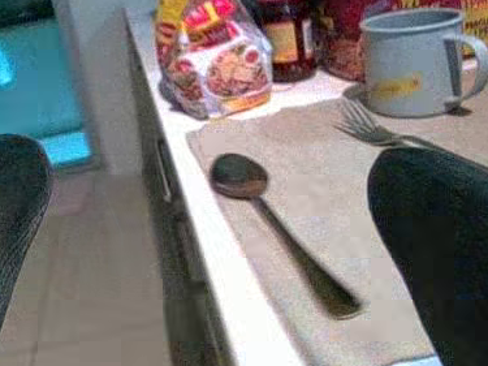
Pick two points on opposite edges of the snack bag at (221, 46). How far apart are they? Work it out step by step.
Physical span ≈ 13.0 cm
Opposite edges: (156, 46), (270, 46)
Span in pixels = 270 − 156 = 114 px
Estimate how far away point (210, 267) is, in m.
0.302
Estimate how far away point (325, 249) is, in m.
0.293
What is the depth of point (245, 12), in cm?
54.8
